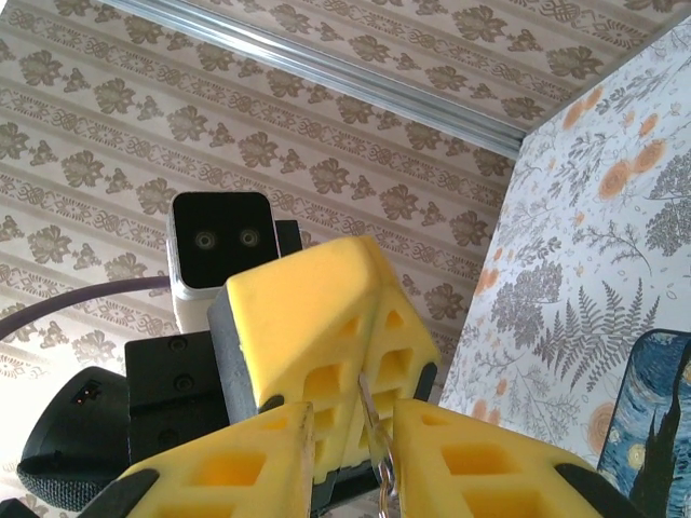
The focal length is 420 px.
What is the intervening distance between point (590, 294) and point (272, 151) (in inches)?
22.33

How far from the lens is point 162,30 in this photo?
76.4 centimetres

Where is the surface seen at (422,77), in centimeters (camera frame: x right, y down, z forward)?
(12.6, -30.8, 71.3)

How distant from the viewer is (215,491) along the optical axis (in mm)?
58

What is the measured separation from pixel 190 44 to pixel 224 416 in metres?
0.808

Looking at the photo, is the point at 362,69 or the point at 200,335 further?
the point at 362,69

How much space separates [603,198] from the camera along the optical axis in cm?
42.0

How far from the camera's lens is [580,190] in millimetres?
467

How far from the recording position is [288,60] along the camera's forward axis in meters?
0.757

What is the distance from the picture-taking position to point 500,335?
535 millimetres

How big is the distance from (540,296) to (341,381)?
1.422ft

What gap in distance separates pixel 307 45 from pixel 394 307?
2.481 ft

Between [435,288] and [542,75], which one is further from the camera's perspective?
[435,288]

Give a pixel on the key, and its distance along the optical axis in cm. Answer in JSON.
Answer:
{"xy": [375, 437], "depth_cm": 10.6}

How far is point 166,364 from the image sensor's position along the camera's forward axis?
14.0 cm

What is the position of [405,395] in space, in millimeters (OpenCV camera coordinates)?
(15, 36, 111)

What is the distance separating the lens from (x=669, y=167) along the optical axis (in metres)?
0.342

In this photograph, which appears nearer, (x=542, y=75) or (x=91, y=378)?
(x=91, y=378)
